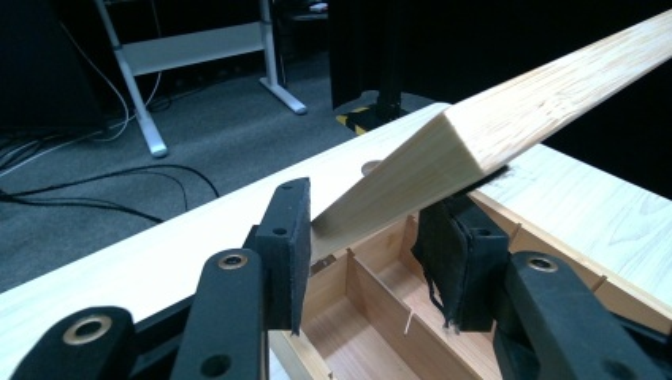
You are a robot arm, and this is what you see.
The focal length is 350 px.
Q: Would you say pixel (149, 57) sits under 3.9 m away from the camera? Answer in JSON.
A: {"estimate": true}
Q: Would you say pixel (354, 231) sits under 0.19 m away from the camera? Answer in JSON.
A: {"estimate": true}
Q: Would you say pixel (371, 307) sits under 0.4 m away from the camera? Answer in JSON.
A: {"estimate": true}
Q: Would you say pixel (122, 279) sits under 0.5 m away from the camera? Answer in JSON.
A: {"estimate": true}
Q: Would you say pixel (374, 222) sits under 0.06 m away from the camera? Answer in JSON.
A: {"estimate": false}
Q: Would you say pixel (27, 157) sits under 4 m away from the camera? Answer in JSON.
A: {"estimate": true}
